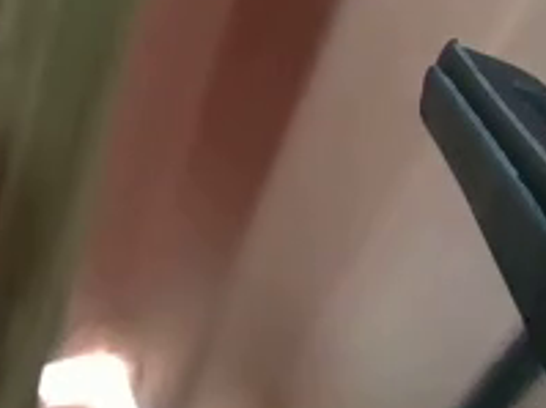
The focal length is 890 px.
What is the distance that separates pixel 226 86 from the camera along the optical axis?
69.6 centimetres

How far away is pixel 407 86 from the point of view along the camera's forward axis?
2.184 ft

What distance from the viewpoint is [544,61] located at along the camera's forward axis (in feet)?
2.054

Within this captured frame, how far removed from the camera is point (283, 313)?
84.1cm

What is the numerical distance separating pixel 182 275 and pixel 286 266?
102 mm

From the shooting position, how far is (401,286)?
0.779 metres

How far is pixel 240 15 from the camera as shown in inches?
25.71

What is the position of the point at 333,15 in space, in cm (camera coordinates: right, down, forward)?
(4.0, -13.2, 63.7)

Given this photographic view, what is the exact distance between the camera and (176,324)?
89.1cm

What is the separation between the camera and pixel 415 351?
2.685 feet

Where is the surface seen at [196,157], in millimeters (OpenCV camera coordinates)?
(-64, -38, 746)

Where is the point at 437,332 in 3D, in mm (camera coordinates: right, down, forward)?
(127, 103, 798)

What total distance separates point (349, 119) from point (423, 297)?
0.568 ft

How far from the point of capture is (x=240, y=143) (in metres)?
0.728

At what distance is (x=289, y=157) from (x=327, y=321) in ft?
0.586
